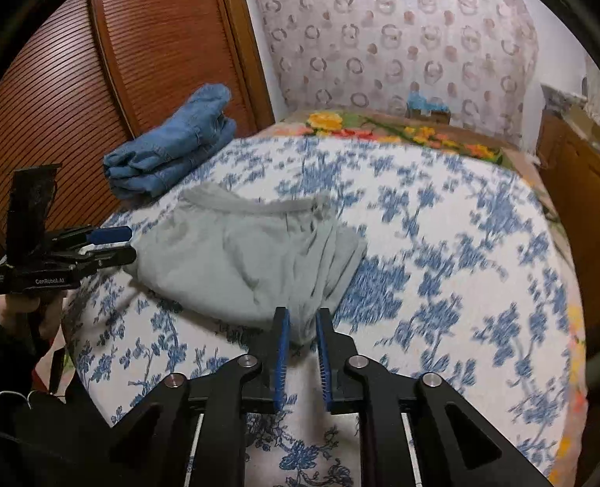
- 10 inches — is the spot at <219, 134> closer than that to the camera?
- No.
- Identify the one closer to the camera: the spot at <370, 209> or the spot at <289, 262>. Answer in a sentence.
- When the spot at <370, 209> and the spot at <289, 262> are compared by distance to the camera, the closer is the spot at <289, 262>.
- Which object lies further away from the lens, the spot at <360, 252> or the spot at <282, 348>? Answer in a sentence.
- Between the spot at <360, 252> and the spot at <282, 348>, the one lying at greater depth is the spot at <360, 252>.
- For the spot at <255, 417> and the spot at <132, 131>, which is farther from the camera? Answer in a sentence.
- Ranking the spot at <255, 417> and the spot at <132, 131> by depth, the farther comes out as the spot at <132, 131>.
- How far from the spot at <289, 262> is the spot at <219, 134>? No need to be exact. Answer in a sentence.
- The direct distance between the spot at <219, 134> and the spot at <289, 262> works out to 14 inches.
